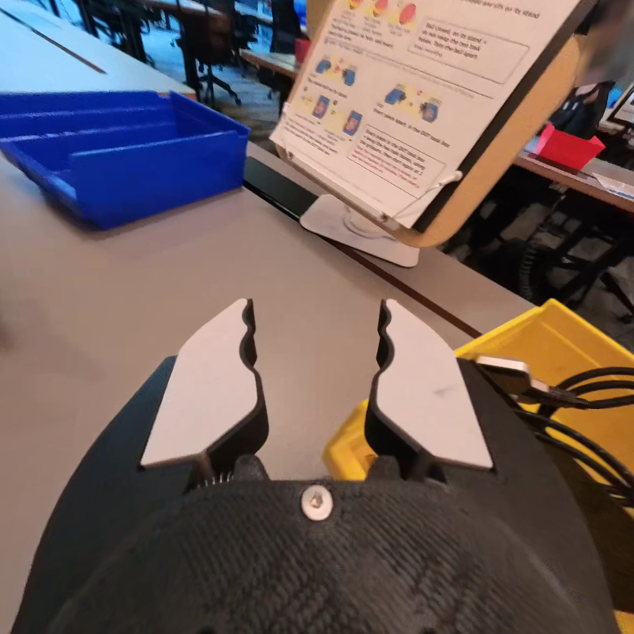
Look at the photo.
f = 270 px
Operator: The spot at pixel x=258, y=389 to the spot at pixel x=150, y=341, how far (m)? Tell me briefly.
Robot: They're about 0.256 m apart.
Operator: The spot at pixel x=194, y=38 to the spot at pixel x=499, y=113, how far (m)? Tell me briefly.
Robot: They're about 3.646 m apart.
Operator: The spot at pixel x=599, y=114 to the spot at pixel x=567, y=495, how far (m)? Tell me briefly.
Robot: They're about 2.041 m apart.
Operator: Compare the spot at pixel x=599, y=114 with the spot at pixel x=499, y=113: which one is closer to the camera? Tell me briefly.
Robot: The closer one is the spot at pixel x=499, y=113.
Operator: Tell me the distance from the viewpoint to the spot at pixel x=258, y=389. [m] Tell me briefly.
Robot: It's about 0.078 m away.
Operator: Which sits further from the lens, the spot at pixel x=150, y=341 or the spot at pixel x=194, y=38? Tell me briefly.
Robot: The spot at pixel x=194, y=38 is further.
